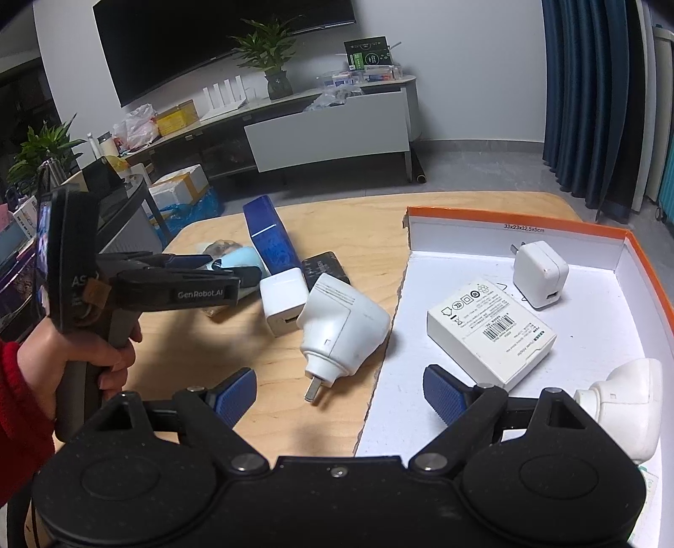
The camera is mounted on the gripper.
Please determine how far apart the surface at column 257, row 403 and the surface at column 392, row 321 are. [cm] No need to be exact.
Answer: 12 cm
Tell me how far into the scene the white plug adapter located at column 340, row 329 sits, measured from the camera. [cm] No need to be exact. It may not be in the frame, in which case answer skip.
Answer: 19 cm
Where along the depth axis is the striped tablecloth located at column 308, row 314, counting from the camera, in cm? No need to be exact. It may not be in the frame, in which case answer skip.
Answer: skip
